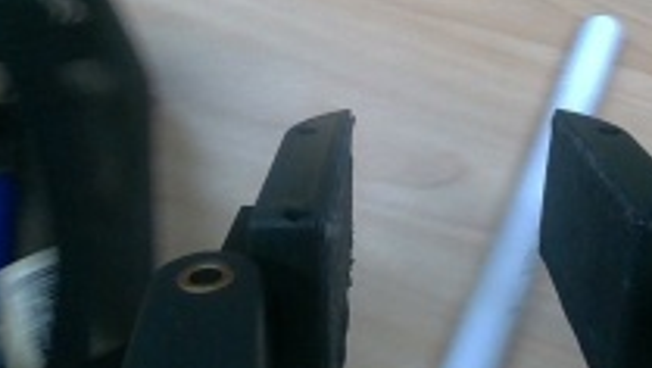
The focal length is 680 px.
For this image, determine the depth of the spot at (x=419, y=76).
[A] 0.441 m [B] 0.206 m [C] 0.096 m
[B] 0.206 m
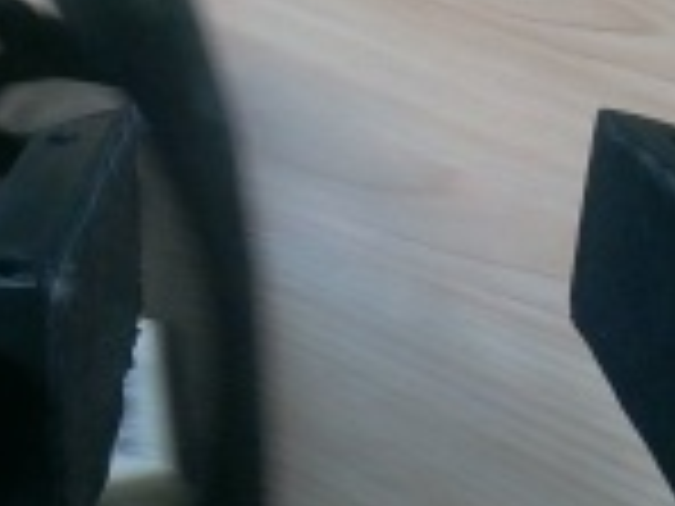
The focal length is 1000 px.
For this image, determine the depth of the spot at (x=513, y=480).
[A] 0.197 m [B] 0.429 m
[A] 0.197 m
